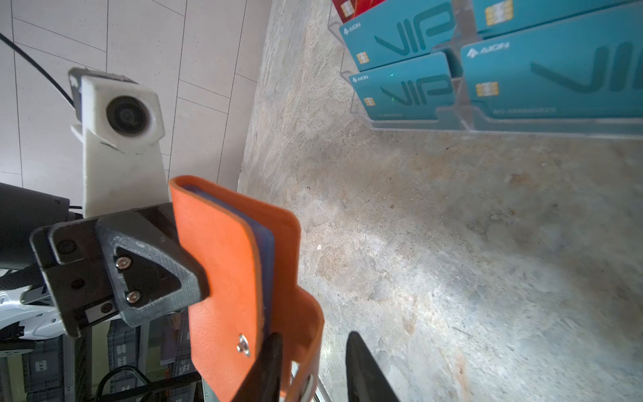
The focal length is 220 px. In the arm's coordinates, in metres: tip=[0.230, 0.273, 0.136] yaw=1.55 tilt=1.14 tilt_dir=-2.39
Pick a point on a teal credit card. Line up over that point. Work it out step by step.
Teal credit card: at (563, 69)
Spot straight below the gripper: (307, 345)
Error right in the picture ~ 0.081 m
Error up in the picture ~ 0.111 m
Picture right, in the arm's axes = (cos(yaw), sin(yaw)) = (cos(1.55), sin(1.55)) = (0.021, 1.000)
Picture up, in the arm's axes = (-sin(yaw), cos(yaw)) = (-1.000, 0.021)
Move = error right * picture right + error up * picture up = 0.081 * (0.021, 1.000) + 0.111 * (-1.000, 0.021) = (-0.109, 0.083) m
Target = tip + move = (0.230, 0.273) + (-0.109, 0.083) = (0.121, 0.356) m
Length of the move = sqrt((-0.109)**2 + 0.083**2) = 0.137 m
Lined up before moving (within 0.02 m)? 0.137 >= 0.02, so no
